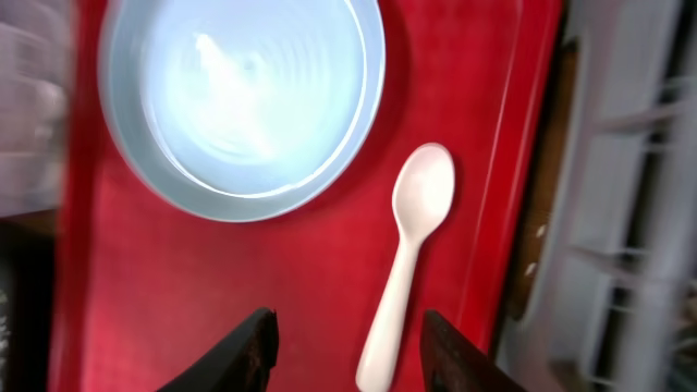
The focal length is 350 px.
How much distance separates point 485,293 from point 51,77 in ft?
1.05

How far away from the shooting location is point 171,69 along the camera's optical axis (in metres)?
0.24

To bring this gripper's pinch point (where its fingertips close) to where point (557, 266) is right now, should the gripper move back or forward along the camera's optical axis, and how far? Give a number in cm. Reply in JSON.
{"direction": "forward", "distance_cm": 6.3}

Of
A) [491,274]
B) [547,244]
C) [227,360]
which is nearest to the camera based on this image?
[227,360]

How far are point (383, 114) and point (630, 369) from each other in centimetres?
16.1

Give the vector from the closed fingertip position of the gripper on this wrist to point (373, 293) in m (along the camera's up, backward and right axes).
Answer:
(-0.028, -0.129, 0.018)

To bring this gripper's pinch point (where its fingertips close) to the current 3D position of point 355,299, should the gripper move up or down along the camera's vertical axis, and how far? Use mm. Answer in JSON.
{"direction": "down", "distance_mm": 33}

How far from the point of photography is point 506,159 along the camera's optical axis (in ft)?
0.64

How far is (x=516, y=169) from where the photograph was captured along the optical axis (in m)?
0.19

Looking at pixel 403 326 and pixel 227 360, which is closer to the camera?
pixel 227 360

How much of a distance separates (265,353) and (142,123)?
21.8 cm

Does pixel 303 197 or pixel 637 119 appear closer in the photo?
pixel 637 119

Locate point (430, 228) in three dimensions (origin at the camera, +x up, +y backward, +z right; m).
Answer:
(-0.019, -0.205, 0.049)

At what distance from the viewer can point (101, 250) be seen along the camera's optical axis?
26.7cm

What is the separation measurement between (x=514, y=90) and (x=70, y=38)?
303 millimetres

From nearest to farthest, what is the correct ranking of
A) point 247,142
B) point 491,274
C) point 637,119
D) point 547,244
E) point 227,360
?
1. point 227,360
2. point 637,119
3. point 547,244
4. point 491,274
5. point 247,142

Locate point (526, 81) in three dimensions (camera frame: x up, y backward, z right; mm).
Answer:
(61, -189, 97)

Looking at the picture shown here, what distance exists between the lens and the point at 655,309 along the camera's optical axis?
105mm

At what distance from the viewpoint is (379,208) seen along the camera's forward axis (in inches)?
8.61

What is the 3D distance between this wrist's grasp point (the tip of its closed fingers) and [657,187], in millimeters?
110

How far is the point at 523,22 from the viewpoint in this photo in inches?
7.57

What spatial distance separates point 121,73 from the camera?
23.6 centimetres

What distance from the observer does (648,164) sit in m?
0.12

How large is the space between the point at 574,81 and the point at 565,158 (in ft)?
0.13

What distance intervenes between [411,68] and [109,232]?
0.25m

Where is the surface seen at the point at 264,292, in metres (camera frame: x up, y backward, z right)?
(-0.067, -0.241, -0.055)

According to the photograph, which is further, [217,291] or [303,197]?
[217,291]
